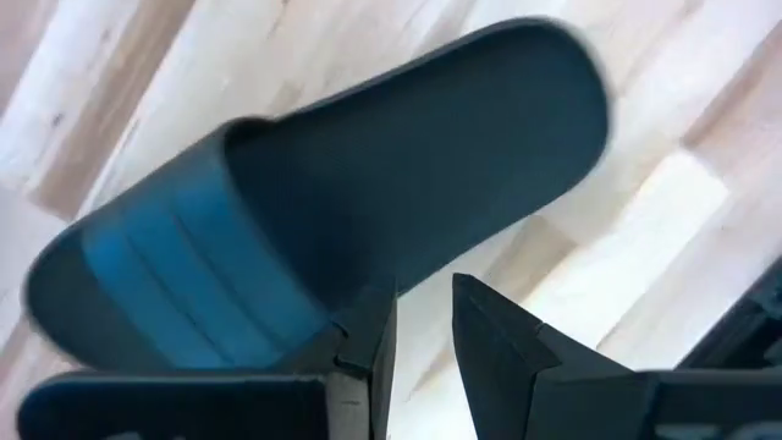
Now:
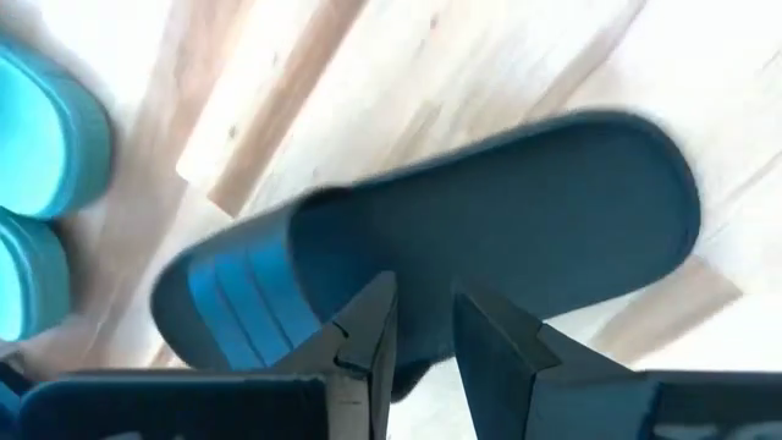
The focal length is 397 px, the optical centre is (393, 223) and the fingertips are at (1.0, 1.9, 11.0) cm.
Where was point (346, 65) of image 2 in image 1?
[195, 41]
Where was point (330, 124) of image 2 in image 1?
[182, 106]
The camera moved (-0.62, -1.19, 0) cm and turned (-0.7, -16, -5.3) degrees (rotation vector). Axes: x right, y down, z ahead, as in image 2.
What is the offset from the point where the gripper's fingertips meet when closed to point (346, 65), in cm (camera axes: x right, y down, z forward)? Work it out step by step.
In image 1: (195, 41)
Lens distortion: small
With the camera's turn undone = (195, 41) rotated by (0.7, 16, 5.3) degrees = (334, 40)
Shift in y = 40 - 65 = -25 px
Pixels from centre = 40 - 223 = -183 px
Depth = (focal length * move down - pixels from centre * move ahead) / shift = (397 * (-1.19) - (-183) * 0) / (-25) = (-472.43 - 0) / (-25) = -472.43 / (-25) = 18.9 cm
Right of the camera = (x - centre x) * depth / focal length = (346 - 393) * 18.9 / 397 = -2.2 cm
Down from the camera = (y - centre y) * depth / focal length = (65 - 223) * 18.9 / 397 = -7.5 cm
Offset = (right, down, depth) - fingertips = (-2.2, -7.5, 18.9) - (1.0, 1.9, 11.0) = (-3.2, -9.4, 7.9) cm
Is that point where the fingertips would close? no
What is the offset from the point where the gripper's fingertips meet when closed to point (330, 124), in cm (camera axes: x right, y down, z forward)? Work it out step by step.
In image 1: (182, 106)
Lens distortion: small
With the camera's turn undone = (182, 106) rotated by (0.7, 16, 5.3) degrees = (318, 100)
Shift in y = 100 - 124 = -24 px
Pixels from centre = 100 - 223 = -123 px
Depth = (focal length * move down - pixels from centre * move ahead) / shift = (397 * (-1.19) - (-123) * 0) / (-24) = (-472.43 - 0) / (-24) = -472.43 / (-24) = 19.7 cm
Right of the camera = (x - centre x) * depth / focal length = (330 - 393) * 19.7 / 397 = -3.1 cm
Down from the camera = (y - centre y) * depth / focal length = (124 - 223) * 19.7 / 397 = -4.9 cm
Offset = (right, down, depth) - fingertips = (-3.1, -4.9, 19.7) - (1.0, 1.9, 11.0) = (-4.1, -6.8, 8.7) cm
Is that point where the fingertips would close? no
